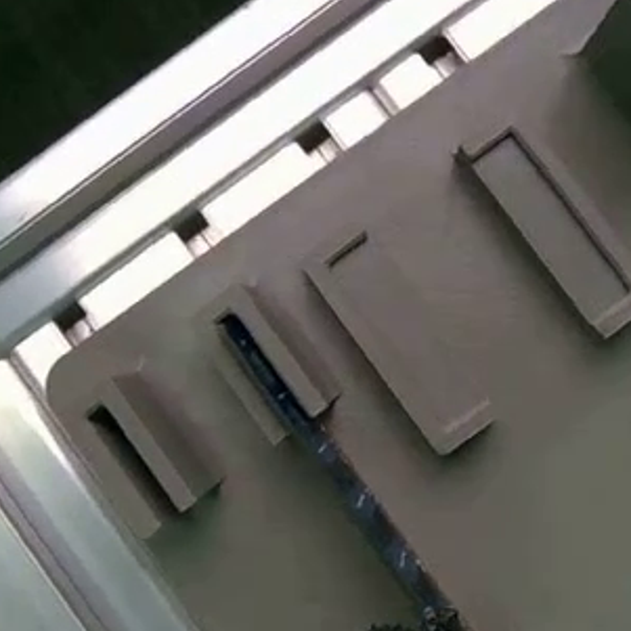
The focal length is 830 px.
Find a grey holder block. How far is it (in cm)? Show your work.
Location: (548, 208)
Opposite edges: (529, 247), (591, 199)
Span in the image = √((591 − 529)² + (247 − 199)²) = 78 px
Real span ≈ 1.8 cm
Distance from the camera = focal length × real span / span in the image = 830 × 1.8 / 78 = 19.2 cm
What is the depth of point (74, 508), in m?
0.213
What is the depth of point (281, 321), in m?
0.205
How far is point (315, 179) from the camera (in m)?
0.209
